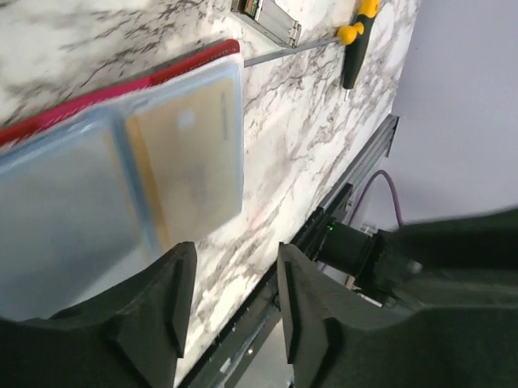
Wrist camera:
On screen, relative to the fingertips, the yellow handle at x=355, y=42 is higher.
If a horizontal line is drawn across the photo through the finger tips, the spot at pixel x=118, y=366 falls below it.
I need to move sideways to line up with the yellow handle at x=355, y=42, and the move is 10 cm right.
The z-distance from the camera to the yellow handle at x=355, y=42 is 29 cm.
